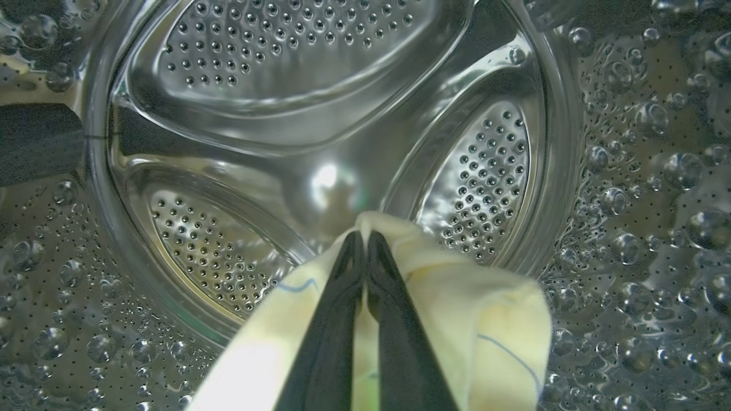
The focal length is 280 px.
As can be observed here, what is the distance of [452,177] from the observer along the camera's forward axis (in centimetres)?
30.0

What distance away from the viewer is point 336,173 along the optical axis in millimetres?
295

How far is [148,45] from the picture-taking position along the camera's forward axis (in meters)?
0.25

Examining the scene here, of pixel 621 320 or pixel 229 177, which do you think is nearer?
pixel 621 320

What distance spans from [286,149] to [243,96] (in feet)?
0.21

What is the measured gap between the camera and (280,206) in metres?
0.31

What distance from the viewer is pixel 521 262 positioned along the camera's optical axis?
29.7 cm

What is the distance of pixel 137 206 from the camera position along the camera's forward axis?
29.2 cm

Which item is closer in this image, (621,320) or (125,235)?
(621,320)

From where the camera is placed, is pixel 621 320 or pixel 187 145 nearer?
pixel 621 320

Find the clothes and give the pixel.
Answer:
[491, 320]

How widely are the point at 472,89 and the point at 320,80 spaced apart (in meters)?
0.15

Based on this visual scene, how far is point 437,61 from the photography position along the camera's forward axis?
0.881ft

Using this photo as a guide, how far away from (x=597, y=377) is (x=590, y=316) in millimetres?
46

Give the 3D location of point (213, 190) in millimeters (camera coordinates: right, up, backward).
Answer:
(-163, 8, -302)

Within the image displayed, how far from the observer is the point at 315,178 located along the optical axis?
29.7 centimetres

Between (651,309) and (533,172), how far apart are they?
0.15 meters

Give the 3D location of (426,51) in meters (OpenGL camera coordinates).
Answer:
(0.059, 0.140, -0.265)
